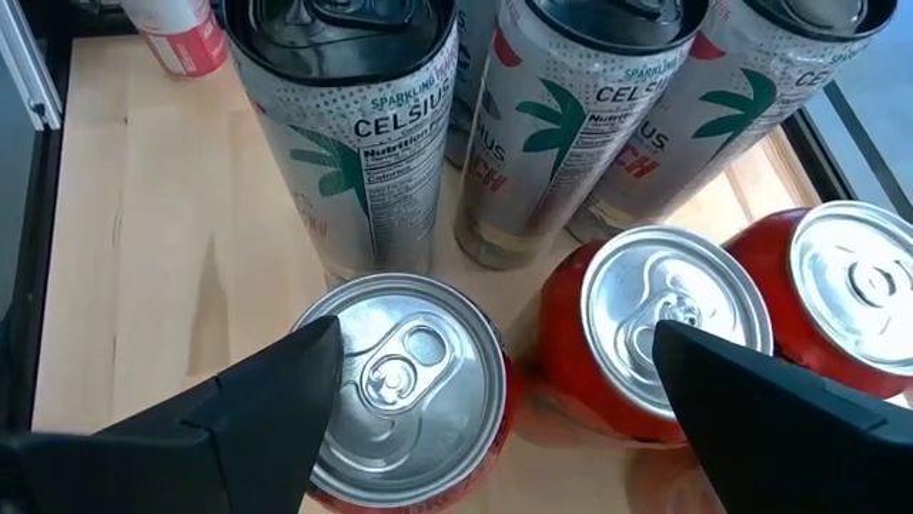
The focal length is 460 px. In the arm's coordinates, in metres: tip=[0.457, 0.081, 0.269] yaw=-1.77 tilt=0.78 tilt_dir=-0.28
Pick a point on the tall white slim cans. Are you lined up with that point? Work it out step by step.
Tall white slim cans: at (357, 136)
Going straight down, the gripper lands at: (503, 343)
Gap right in the image ≈ -0.039 m
Gap up in the image ≈ 0.044 m
Image right, in the arm's axes = (cos(yaw), sin(yaw)) = (cos(-1.77), sin(-1.77)) = (-0.198, -0.980)
Image up, in the arm's axes = (-sin(yaw), cos(yaw)) = (0.980, -0.198)
Move = gap right × image right + gap up × image up = -0.039 × (-0.198, -0.980) + 0.044 × (0.980, -0.198) = (0.051, 0.030) m
New position = tip + move = (0.457, 0.081) + (0.051, 0.030) = (0.508, 0.111) m
Distance to move = √(0.051² + 0.030²) = 0.059 m
Lined up (within 0.02 m)? 0.059 ≥ 0.02, so no
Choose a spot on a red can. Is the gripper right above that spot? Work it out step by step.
Red can: at (407, 386)
Going straight down, the gripper lands at: (503, 343)
Gap right in the image ≈ -0.023 m
Gap up in the image ≈ -0.011 m
Image right, in the arm's axes = (cos(yaw), sin(yaw)) = (cos(-1.77), sin(-1.77)) = (-0.198, -0.980)
Image up, in the arm's axes = (-sin(yaw), cos(yaw)) = (0.980, -0.198)
Move = gap right × image right + gap up × image up = -0.023 × (-0.198, -0.980) + (-0.011) × (0.980, -0.198) = (-0.006, 0.025) m
New position = tip + move = (0.457, 0.081) + (-0.006, 0.025) = (0.451, 0.106) m
Distance to move = √((-0.006)² + 0.025²) = 0.026 m
Lined up (within 0.02 m)? 0.026 ≥ 0.02, so no
